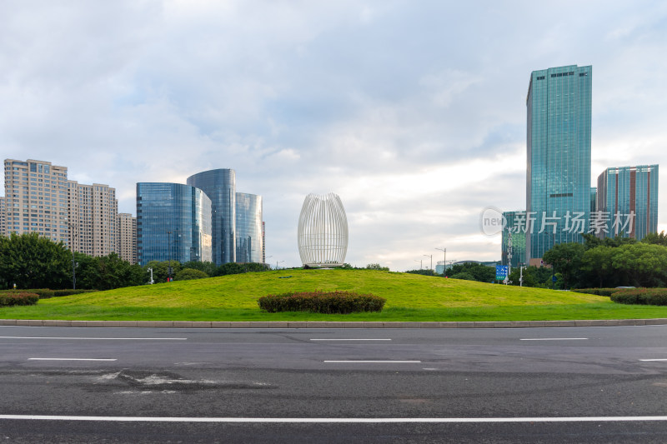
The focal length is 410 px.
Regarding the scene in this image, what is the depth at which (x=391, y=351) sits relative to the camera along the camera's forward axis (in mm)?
9438

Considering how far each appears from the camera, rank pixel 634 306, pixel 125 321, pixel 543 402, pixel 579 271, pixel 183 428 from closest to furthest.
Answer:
pixel 183 428, pixel 543 402, pixel 125 321, pixel 634 306, pixel 579 271

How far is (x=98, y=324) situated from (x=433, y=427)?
1463cm

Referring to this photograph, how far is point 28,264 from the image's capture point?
166 feet

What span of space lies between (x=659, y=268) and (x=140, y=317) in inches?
2173

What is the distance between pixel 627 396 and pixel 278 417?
4965mm

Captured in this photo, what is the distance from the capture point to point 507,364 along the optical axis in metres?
8.01

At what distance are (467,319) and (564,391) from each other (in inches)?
377

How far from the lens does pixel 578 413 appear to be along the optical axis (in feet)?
17.0

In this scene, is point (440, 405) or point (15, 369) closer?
point (440, 405)

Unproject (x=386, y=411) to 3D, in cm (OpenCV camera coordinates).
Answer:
(68, 244, 527)

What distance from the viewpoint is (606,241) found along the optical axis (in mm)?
63188

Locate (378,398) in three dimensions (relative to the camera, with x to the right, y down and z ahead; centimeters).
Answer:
(64, 250, 579)

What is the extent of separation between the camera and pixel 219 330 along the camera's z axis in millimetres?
13914

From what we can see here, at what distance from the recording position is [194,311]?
17.8 metres

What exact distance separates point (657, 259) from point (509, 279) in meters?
24.0

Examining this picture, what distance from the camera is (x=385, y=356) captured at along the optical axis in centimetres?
893

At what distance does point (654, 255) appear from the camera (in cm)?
4856

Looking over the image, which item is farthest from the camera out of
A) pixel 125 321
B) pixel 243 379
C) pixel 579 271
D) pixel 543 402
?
pixel 579 271

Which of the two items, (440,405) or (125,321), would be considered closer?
(440,405)

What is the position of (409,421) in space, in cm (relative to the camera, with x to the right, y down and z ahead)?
(91, 239, 488)

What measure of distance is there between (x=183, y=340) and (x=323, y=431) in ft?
26.3
